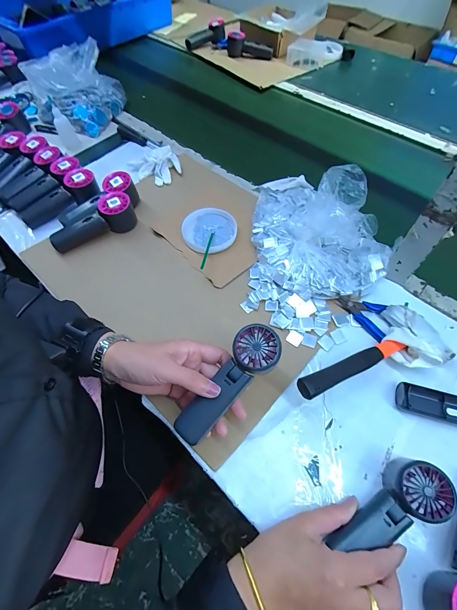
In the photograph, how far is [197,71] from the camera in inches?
39.76

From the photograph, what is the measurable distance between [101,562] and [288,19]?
1552mm

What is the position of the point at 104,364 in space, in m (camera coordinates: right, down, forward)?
(-0.144, 0.069, 0.337)

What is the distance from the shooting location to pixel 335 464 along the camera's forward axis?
356mm

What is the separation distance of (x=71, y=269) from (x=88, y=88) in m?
0.547

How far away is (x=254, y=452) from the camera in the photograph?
36.6 centimetres

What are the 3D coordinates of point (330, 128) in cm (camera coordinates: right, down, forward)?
(29.1, -50.0, 82.6)

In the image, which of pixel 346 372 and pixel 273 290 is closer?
pixel 346 372

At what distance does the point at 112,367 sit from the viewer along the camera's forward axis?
0.331m

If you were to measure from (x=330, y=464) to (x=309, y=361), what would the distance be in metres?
0.132

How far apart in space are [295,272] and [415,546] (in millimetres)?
361

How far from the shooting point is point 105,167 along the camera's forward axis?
2.250 ft

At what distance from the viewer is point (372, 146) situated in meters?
0.778

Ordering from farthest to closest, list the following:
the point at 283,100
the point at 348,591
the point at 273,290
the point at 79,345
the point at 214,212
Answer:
the point at 283,100 → the point at 214,212 → the point at 273,290 → the point at 79,345 → the point at 348,591

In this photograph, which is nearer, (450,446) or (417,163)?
(450,446)

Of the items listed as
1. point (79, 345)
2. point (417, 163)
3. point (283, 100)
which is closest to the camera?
point (79, 345)

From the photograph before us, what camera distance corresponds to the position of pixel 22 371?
248 millimetres

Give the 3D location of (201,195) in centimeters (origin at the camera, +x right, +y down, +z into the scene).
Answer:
(-5.8, -23.5, 62.5)

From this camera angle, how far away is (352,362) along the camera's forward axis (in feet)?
1.254

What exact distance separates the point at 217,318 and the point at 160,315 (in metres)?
0.108

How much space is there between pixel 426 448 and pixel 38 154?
857mm

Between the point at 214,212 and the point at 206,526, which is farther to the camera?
the point at 206,526

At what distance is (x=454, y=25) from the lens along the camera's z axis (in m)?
1.773
